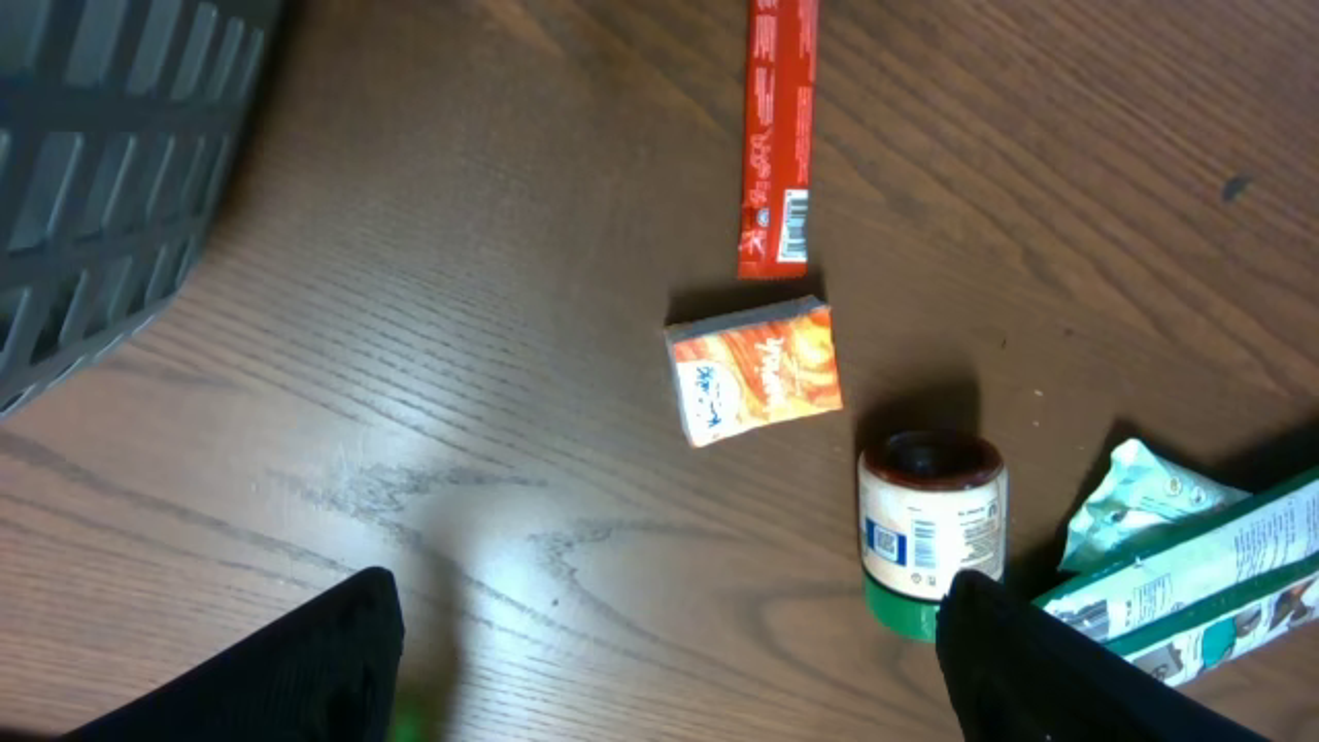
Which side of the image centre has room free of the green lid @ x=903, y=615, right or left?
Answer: left
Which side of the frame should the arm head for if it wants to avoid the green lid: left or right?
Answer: left
